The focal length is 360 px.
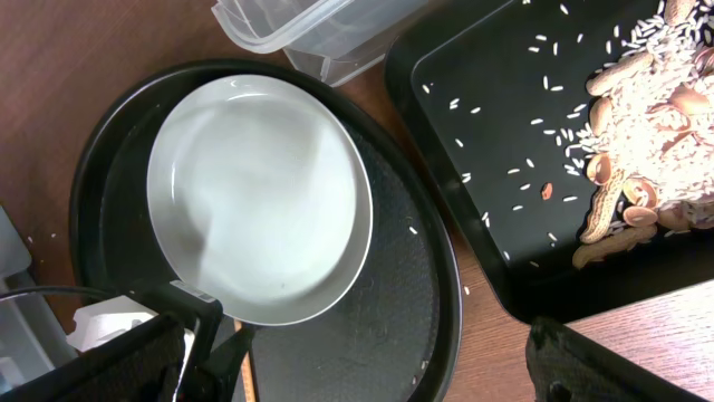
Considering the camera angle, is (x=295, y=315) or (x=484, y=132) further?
(x=295, y=315)

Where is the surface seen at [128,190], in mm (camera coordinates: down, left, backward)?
(-9, 209, -334)

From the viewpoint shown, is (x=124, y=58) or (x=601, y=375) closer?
(x=601, y=375)

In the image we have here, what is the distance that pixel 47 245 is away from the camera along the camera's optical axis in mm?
390

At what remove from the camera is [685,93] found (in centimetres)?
19.3

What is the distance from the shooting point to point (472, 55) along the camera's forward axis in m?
0.22

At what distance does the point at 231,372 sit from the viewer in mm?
252

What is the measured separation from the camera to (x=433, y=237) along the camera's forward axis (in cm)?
24.7

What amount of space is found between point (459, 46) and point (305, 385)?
295 mm

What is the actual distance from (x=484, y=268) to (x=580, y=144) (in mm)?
94

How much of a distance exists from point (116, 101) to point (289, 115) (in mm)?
150

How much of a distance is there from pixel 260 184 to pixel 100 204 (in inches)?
7.15

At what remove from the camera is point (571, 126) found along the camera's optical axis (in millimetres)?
215

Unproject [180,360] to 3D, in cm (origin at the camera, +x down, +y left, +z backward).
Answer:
(4.2, 4.5, -9.3)

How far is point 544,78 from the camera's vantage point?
0.704ft

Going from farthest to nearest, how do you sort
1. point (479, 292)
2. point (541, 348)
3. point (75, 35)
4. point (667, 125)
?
1. point (75, 35)
2. point (479, 292)
3. point (667, 125)
4. point (541, 348)

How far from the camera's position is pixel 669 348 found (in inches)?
8.85

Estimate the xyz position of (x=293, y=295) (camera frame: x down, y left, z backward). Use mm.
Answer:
(79, 49, -299)

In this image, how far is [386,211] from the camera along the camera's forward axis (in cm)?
26.1

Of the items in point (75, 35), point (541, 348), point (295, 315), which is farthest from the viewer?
point (75, 35)

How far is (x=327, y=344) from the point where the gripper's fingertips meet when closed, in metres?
0.22

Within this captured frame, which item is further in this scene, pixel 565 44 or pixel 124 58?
pixel 124 58

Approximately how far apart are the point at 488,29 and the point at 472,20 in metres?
0.01

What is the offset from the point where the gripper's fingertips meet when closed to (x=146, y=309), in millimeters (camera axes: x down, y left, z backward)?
(25, 113, -101)

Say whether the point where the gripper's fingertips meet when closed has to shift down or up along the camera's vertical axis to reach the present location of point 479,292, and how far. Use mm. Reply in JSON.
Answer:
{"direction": "down", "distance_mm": 30}

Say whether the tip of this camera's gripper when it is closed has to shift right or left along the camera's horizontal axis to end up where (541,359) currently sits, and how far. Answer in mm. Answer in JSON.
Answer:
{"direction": "right", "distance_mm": 46}

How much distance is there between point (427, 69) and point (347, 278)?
0.16 m
